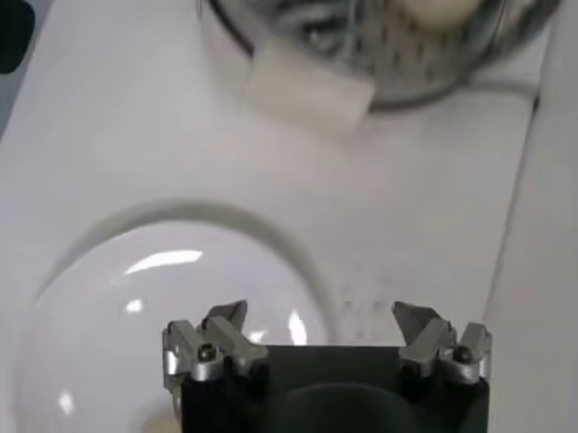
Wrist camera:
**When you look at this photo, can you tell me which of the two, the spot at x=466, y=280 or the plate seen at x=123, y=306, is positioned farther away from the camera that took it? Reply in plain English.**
Seen from the camera, of the spot at x=466, y=280 and the plate seen at x=123, y=306 the further one is the spot at x=466, y=280.

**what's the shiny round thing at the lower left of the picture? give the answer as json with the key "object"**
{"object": "plate"}

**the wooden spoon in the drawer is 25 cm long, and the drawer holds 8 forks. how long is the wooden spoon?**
the wooden spoon is 25 cm long.

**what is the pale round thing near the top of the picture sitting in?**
it's sitting in a metal basket or strainer with holes in it.

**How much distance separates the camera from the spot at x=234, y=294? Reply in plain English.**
The photo places the spot at x=234, y=294 at a depth of 43.3 cm.

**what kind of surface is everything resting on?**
everything is resting on a plain white, flat surface.

